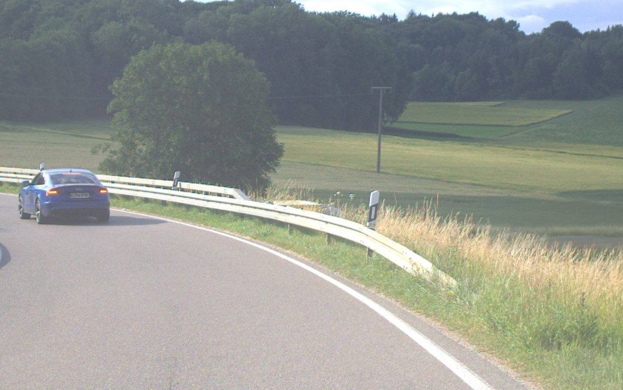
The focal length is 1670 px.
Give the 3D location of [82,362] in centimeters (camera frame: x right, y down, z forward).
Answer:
(-190, 138, 1379)

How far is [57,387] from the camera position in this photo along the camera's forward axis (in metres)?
12.2

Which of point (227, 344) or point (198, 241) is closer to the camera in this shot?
point (227, 344)

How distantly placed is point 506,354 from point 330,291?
23.9ft

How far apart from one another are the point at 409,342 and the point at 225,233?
2036 centimetres

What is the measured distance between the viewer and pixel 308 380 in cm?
1245

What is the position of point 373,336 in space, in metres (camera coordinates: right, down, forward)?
(0.58, 1.31, 15.59)

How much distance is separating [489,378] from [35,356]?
166 inches

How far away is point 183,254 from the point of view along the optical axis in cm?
2907

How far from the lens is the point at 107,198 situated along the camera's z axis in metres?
41.2

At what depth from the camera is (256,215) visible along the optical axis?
1556 inches

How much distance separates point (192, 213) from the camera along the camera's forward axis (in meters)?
43.8

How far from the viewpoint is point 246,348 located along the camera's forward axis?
48.1ft

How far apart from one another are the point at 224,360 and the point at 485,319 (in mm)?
3392

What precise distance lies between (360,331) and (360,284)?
6073mm

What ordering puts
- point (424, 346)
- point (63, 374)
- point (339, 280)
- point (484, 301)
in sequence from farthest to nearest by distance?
1. point (339, 280)
2. point (484, 301)
3. point (424, 346)
4. point (63, 374)

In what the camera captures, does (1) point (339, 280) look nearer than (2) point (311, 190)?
Yes

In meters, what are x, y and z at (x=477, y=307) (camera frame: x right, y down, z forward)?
(1.70, 1.14, 17.12)

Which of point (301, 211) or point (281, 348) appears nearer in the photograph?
point (281, 348)

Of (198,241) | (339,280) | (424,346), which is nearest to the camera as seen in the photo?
(424,346)

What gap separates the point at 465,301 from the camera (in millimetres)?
17534

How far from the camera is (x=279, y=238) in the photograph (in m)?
33.3

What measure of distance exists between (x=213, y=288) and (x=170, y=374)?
9.02 m
